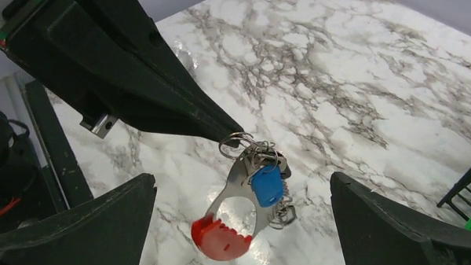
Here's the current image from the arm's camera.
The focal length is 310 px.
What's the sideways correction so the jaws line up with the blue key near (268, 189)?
17 millimetres to the right

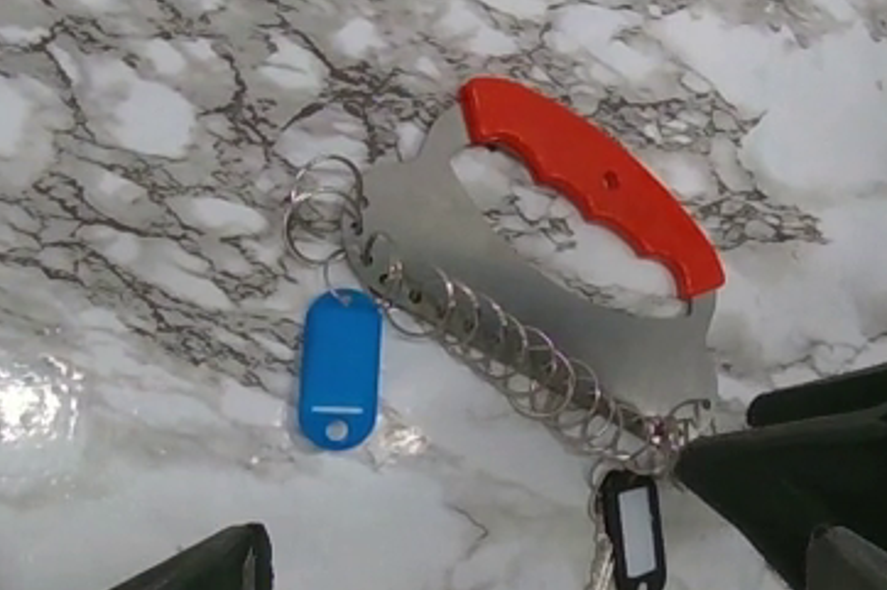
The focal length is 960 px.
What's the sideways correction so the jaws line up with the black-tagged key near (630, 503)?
26 millimetres to the right

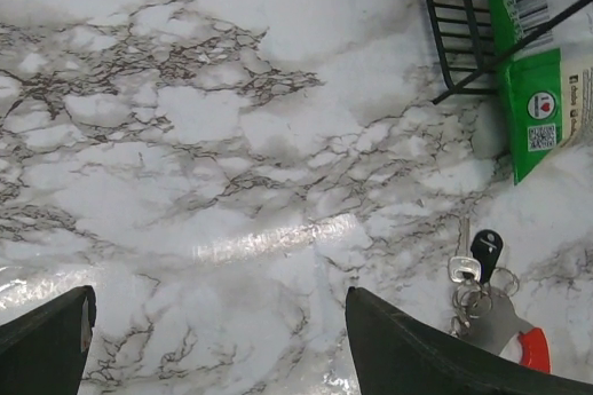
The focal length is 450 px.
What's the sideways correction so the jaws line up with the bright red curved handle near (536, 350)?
240 millimetres to the right

